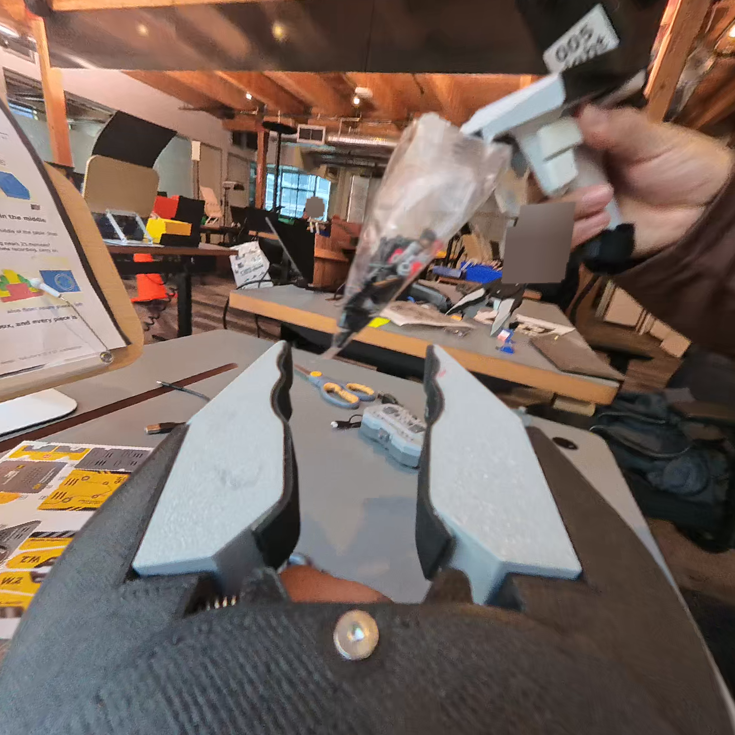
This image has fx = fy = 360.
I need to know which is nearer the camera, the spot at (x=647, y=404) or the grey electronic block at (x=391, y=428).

The grey electronic block at (x=391, y=428).

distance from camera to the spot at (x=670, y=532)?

Around 147.4 cm.

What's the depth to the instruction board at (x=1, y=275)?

Around 32.7 cm.

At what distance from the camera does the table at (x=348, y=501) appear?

Around 34.0 cm.

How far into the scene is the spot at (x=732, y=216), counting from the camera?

Around 25.1 cm.

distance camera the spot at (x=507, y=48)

Around 329.6 cm.

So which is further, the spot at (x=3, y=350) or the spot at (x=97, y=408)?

The spot at (x=97, y=408).

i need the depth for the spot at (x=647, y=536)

Around 36.3 cm.

